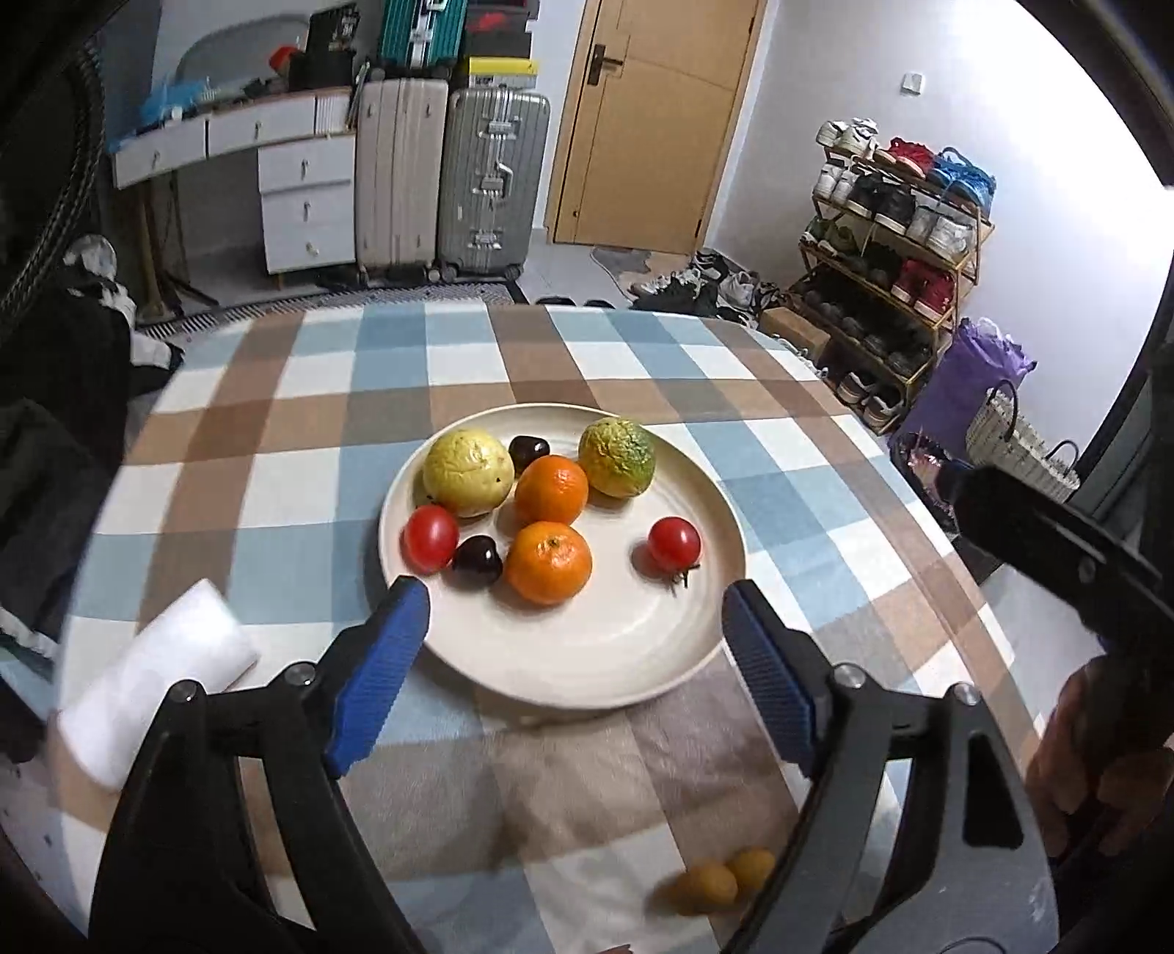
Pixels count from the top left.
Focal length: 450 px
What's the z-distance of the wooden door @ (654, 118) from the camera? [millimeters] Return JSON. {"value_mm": 1944}
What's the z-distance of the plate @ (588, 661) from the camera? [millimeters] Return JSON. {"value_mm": 227}
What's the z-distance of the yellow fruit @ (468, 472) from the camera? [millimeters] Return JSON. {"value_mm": 253}
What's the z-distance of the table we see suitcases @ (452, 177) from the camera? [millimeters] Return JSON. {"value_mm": 1457}
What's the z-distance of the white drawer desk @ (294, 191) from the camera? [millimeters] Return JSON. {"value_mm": 1220}
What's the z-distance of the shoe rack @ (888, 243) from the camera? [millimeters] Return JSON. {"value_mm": 1326}
